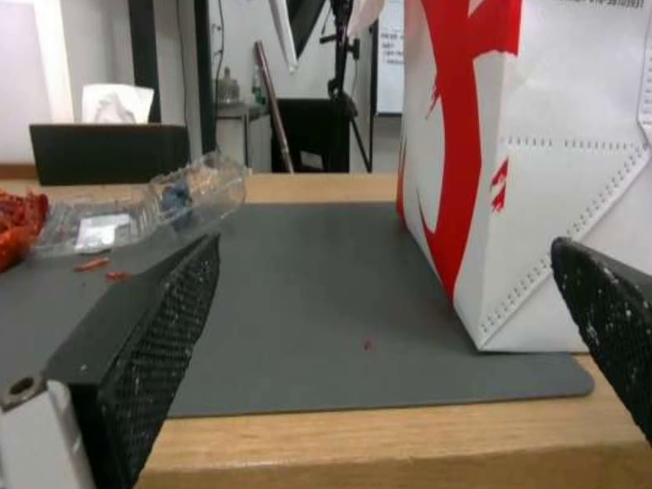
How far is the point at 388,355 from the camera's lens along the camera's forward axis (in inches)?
9.46

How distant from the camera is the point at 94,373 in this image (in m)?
0.075

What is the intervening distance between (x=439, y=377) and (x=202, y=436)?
0.409 ft

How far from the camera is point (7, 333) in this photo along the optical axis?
0.283m

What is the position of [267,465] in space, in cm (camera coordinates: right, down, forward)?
(-2.5, 7.1, 17.5)

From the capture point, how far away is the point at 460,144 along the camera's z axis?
0.840 ft

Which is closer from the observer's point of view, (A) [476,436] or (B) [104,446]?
(B) [104,446]

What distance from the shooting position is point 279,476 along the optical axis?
0.174 metres

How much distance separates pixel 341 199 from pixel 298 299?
0.320 m

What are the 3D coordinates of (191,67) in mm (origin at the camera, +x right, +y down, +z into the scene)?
(-436, -432, 1305)

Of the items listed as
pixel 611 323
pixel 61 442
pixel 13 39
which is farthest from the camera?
pixel 13 39

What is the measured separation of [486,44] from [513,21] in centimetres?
2.1

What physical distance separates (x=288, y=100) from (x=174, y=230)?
2439 mm

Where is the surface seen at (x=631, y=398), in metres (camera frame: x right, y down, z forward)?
(0.070, 0.026, 0.087)

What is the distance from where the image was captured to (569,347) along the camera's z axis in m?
0.234

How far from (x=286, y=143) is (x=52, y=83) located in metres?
1.999

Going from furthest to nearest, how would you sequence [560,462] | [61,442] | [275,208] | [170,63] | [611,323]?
1. [170,63]
2. [275,208]
3. [560,462]
4. [611,323]
5. [61,442]

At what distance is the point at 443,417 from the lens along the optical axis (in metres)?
0.195

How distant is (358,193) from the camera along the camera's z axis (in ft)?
2.137

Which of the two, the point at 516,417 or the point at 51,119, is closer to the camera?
the point at 516,417

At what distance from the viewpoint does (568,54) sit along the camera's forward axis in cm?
20.0

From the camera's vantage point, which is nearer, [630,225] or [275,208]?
[630,225]
